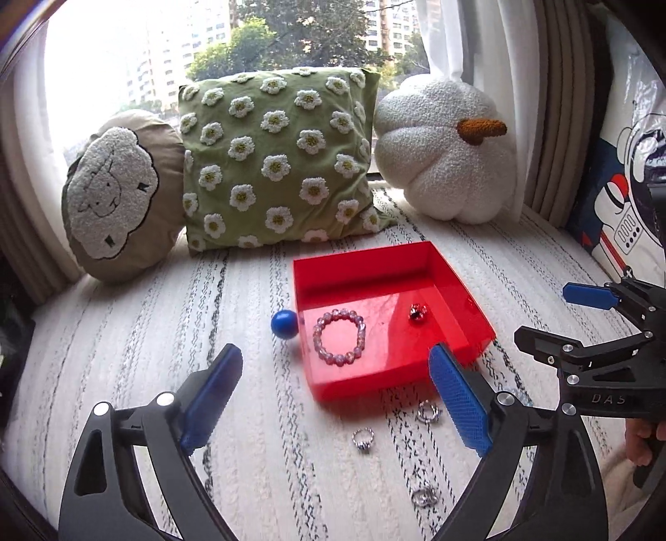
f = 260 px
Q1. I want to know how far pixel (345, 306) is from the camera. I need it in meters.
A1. Approx. 0.342 m

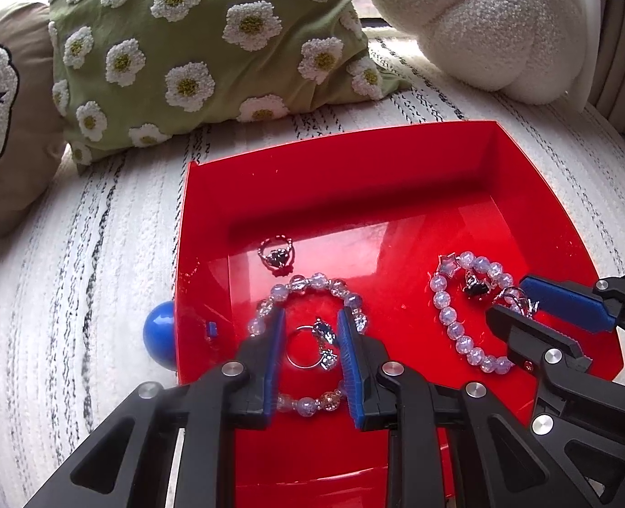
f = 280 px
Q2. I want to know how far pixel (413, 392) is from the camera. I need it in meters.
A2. Approx. 0.069 m

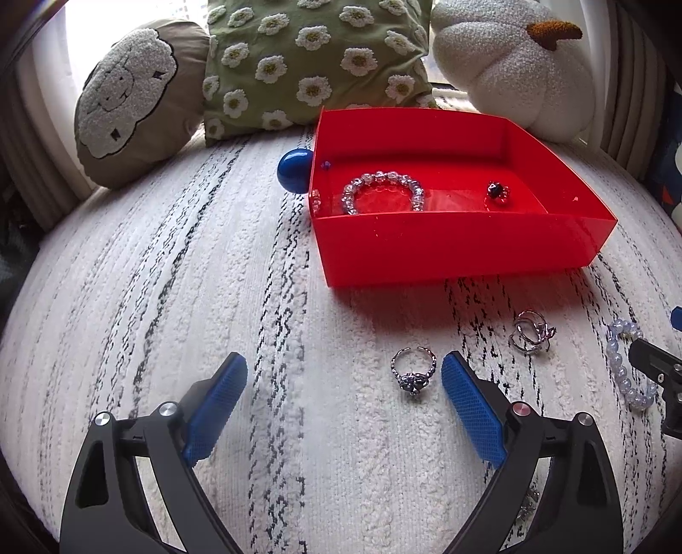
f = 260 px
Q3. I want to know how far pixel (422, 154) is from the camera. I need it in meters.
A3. Approx. 0.241 m

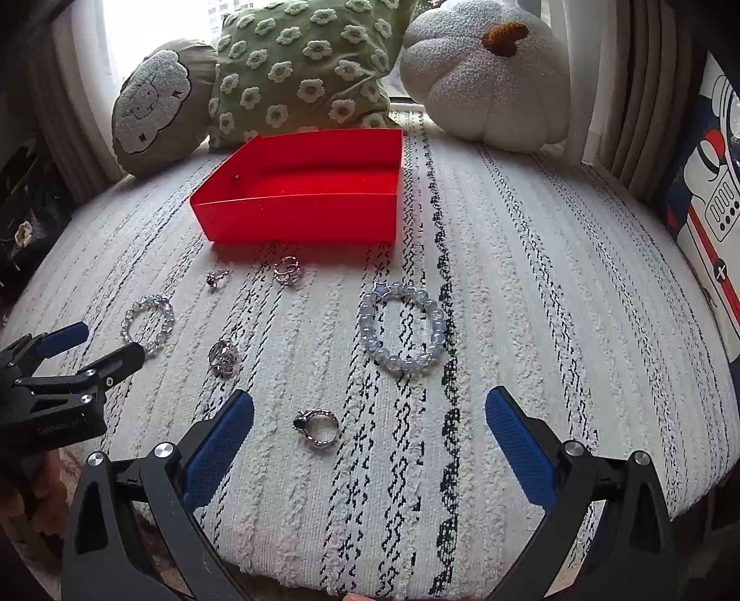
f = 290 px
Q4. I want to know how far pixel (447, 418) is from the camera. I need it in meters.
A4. Approx. 0.159 m

